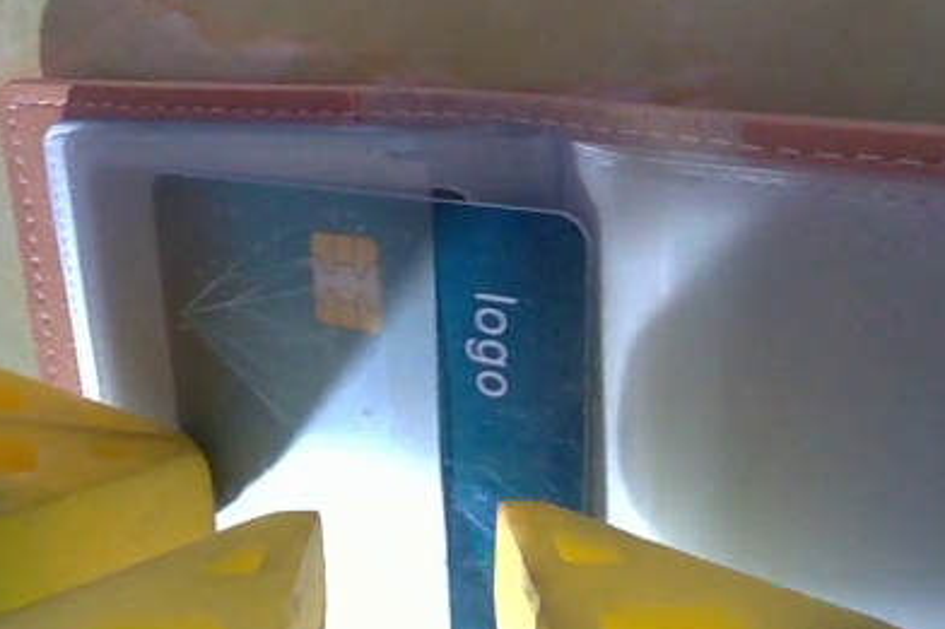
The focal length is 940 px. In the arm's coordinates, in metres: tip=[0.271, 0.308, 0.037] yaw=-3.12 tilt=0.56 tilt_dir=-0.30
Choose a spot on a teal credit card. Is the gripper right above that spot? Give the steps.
Teal credit card: pixel (382, 350)
Going straight down, the gripper lands at: (464, 492)
Error right in the picture ≈ -0.010 m
Error up in the picture ≈ 0.015 m
Picture right, in the arm's axes = (cos(yaw), sin(yaw)) = (cos(-3.12), sin(-3.12)) = (-1.000, -0.022)
Picture up, in the arm's axes = (-sin(yaw), cos(yaw)) = (0.022, -1.000)
Move = error right * picture right + error up * picture up = -0.010 * (-1.000, -0.022) + 0.015 * (0.022, -1.000) = (0.010, -0.015) m
Target = tip + move = (0.271, 0.308) + (0.010, -0.015) = (0.281, 0.293) m
Length of the move = sqrt(0.010^2 + (-0.015)^2) = 0.018 m
Lined up (within 0.02 m)? 0.018 < 0.02, so yes
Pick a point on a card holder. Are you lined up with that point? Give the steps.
Card holder: pixel (881, 333)
Going straight down, the gripper lands at: (464, 492)
Error right in the picture ≈ 0.039 m
Error up in the picture ≈ 0.023 m
Picture right, in the arm's axes = (cos(yaw), sin(yaw)) = (cos(-3.12), sin(-3.12)) = (-1.000, -0.022)
Picture up, in the arm's axes = (-sin(yaw), cos(yaw)) = (0.022, -1.000)
Move = error right * picture right + error up * picture up = 0.039 * (-1.000, -0.022) + 0.023 * (0.022, -1.000) = (-0.038, -0.024) m
Target = tip + move = (0.271, 0.308) + (-0.038, -0.024) = (0.233, 0.284) m
Length of the move = sqrt((-0.038)^2 + (-0.024)^2) = 0.045 m
Lined up (within 0.02 m)? 0.045 >= 0.02, so no
